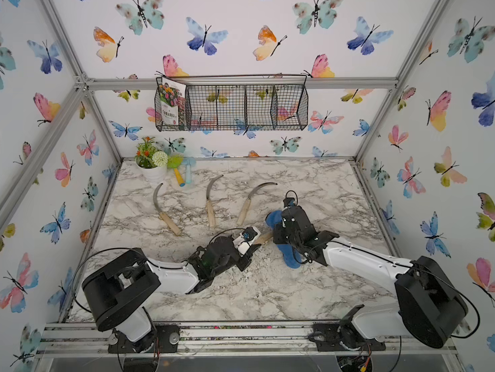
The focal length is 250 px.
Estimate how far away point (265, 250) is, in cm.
93.7
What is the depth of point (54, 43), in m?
0.82
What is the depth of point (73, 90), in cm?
90.9
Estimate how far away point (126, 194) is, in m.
1.10
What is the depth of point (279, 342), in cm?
75.1
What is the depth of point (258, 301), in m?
0.82
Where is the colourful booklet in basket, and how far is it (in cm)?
(172, 94), 89.1 cm
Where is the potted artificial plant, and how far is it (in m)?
(151, 161), 1.023 m
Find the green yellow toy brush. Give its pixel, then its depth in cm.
(174, 162), 119.7 cm
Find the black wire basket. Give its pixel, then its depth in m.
(281, 101), 0.986 m
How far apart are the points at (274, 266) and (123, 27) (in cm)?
95.4
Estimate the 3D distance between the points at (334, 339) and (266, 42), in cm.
96.8
